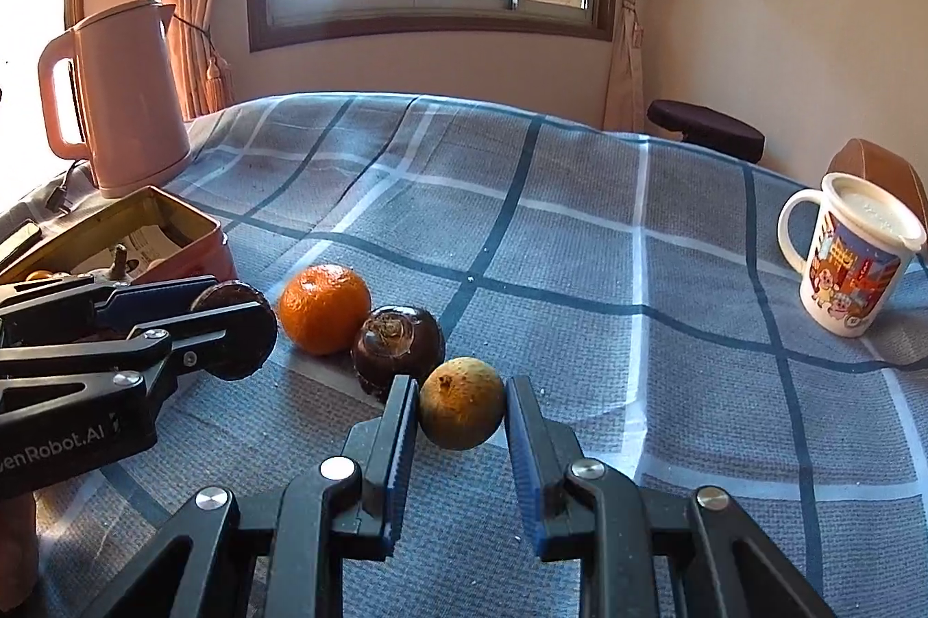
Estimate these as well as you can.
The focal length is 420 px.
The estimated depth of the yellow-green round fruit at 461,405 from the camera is 107 mm.
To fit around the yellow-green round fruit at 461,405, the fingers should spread 23 mm.
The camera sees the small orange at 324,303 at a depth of 188 mm.
